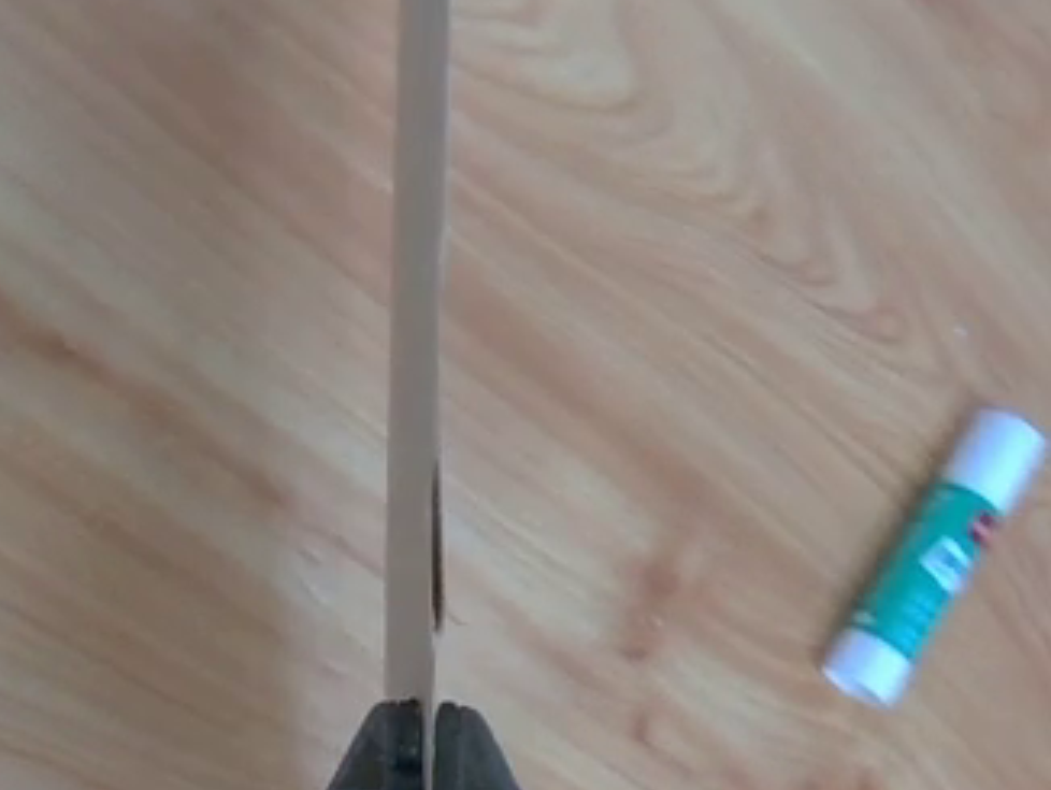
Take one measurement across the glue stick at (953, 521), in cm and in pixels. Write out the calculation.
Actual span ≈ 8.8 cm
Opposite edges: (848, 694), (1018, 417)
Span in the image = √((1018 − 848)² + (694 − 417)²) = 325 px
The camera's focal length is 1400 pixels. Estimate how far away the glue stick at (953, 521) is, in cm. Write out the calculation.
Depth = focal length × actual span / span in the image = 1400 × 8.8 / 325 = 37.9 cm
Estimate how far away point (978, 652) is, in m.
0.40
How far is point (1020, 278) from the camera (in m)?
0.39
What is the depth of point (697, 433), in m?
0.35
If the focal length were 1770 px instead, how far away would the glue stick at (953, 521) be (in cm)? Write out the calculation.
Depth = focal length × actual span / span in the image = 1770 × 8.8 / 325 = 47.9 cm
